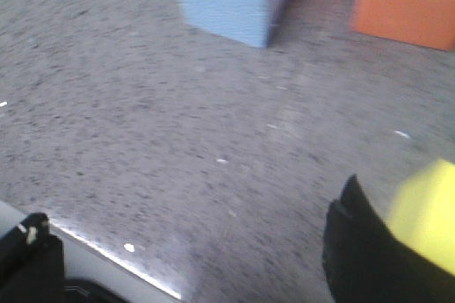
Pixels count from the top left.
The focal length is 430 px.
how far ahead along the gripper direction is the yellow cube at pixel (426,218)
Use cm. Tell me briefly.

Looks like 7.2 centimeters.

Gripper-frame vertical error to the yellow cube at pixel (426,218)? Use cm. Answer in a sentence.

You'd move 3.9 centimeters down.

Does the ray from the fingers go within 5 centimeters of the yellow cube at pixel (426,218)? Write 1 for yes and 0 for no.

0

